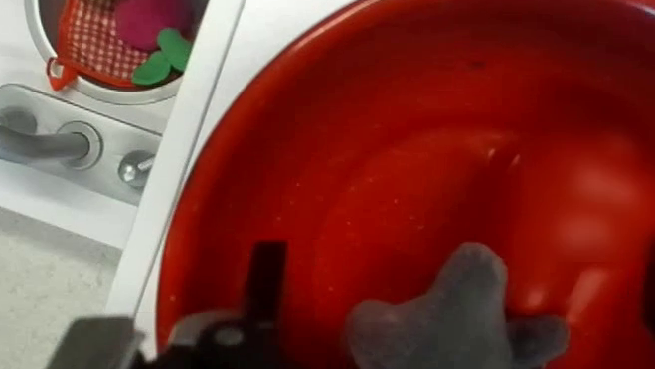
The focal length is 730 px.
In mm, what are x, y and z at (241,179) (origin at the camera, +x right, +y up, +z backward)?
(-19, 1, -162)

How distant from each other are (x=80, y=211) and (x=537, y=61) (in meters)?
0.501

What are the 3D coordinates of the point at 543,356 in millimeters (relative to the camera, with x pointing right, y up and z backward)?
(52, -41, -173)

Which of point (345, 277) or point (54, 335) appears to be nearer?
point (345, 277)

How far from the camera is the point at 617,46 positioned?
17.0cm

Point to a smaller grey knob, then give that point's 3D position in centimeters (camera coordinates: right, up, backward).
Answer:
[538,342], at (5.1, -3.8, -17.4)

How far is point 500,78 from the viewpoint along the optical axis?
185 millimetres

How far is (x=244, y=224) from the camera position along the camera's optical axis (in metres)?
0.172

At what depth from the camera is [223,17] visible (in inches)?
8.17

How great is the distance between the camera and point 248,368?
108 millimetres

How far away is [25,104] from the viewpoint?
585mm

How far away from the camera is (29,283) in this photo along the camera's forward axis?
3.542 ft

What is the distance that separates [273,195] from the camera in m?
0.178

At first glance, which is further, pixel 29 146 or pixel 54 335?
pixel 54 335

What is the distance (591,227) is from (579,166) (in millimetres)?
16

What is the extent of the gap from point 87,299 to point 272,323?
1026mm

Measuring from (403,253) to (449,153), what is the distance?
0.031m

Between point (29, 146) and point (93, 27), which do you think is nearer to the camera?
point (29, 146)
